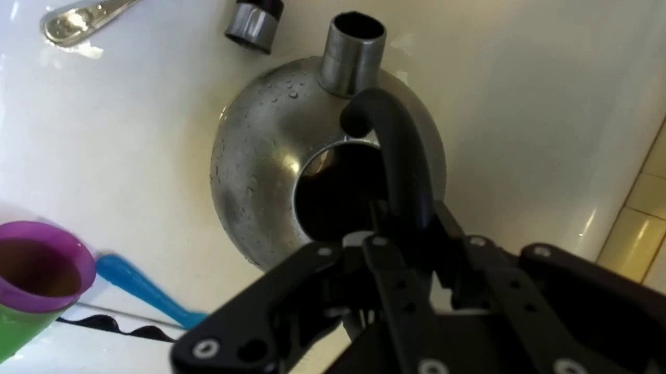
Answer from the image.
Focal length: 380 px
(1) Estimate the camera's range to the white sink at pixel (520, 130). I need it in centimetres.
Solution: It's roughly 39.7 centimetres from the lens.
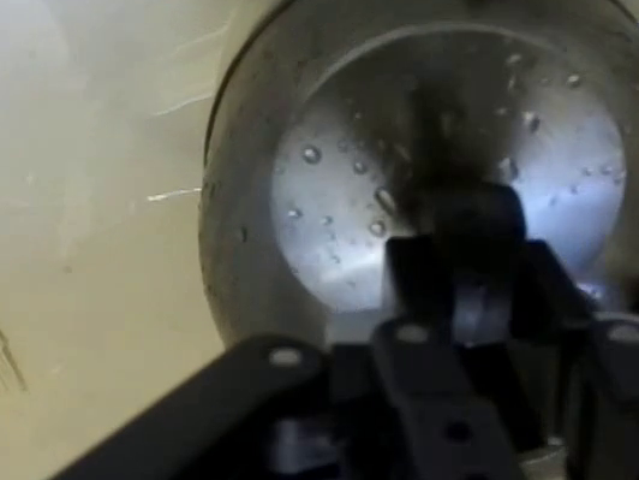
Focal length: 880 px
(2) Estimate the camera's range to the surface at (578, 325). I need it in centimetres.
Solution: It's roughly 13.4 centimetres from the lens.
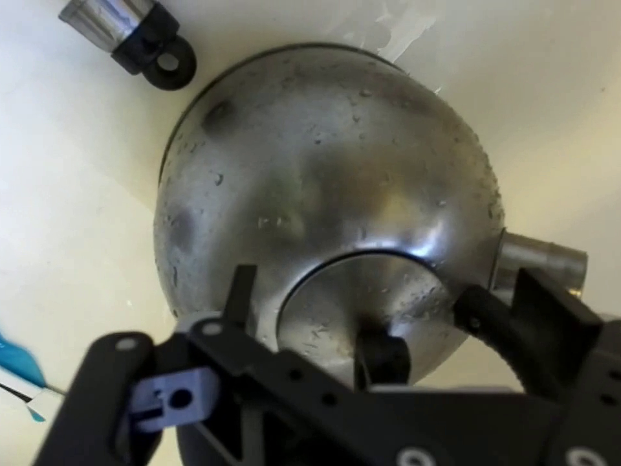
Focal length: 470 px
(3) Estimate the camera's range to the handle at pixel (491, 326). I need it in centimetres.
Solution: It's roughly 17.2 centimetres from the lens.
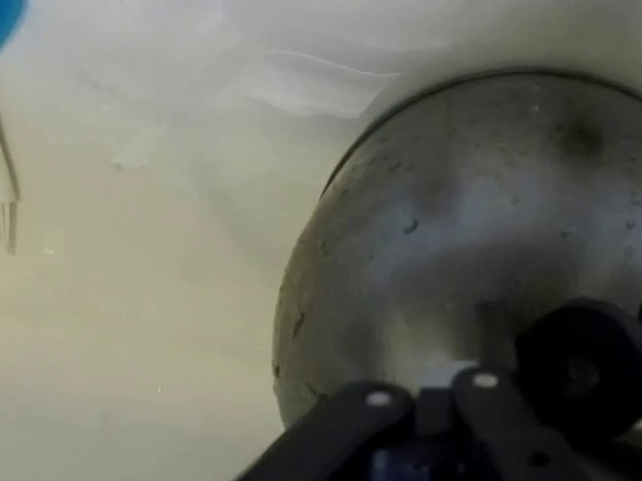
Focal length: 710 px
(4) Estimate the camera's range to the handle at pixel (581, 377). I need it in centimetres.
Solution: It's roughly 15.4 centimetres from the lens.
